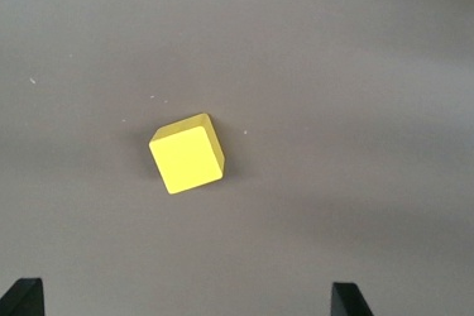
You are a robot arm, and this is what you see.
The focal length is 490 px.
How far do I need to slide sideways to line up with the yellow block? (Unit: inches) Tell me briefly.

Probably 0.7 inches to the left.

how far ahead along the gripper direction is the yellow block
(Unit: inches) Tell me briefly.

About 9.4 inches along the axis.

